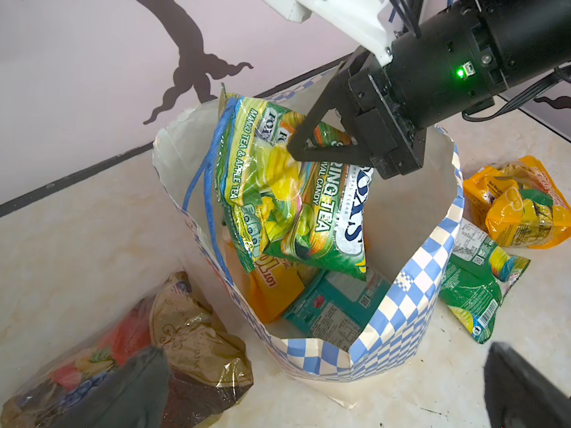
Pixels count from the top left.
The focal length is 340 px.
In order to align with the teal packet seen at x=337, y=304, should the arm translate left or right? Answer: right
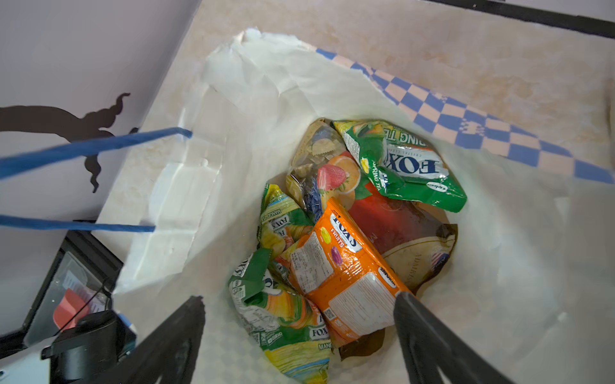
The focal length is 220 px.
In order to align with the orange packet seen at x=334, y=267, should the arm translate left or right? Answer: right
